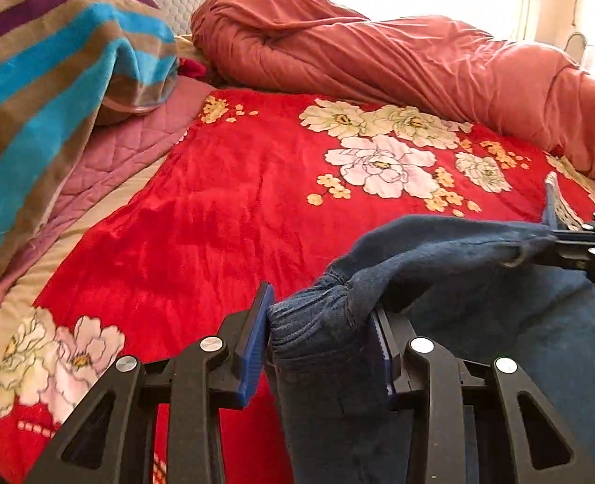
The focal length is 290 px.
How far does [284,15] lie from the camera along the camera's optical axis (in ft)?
1.778

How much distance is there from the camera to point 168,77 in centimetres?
44.4

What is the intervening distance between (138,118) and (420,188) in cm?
43.9

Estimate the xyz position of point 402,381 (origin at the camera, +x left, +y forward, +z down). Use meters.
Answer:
(-0.027, 0.067, 0.038)

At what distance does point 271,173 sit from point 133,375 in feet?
1.006

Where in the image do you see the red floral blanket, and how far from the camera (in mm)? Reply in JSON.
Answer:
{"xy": [222, 213], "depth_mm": 285}

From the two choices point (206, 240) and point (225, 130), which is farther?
point (225, 130)

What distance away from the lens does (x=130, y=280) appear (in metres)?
0.226

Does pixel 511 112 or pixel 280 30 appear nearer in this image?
pixel 511 112

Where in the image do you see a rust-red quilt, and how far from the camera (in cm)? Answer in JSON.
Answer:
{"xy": [409, 59], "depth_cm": 48.9}

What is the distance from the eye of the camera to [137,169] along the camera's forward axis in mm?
376

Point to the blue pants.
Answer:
(526, 345)

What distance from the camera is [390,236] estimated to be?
5.50 inches

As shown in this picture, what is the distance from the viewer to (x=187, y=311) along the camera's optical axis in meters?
0.206

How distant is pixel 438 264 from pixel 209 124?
0.449 metres

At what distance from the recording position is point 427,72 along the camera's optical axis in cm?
48.9

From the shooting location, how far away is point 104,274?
0.223 m

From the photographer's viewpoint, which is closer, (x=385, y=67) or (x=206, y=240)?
(x=206, y=240)

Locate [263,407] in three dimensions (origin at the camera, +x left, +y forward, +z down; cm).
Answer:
(2.2, 15.7, 10.2)

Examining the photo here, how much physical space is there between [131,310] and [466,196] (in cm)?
39.8
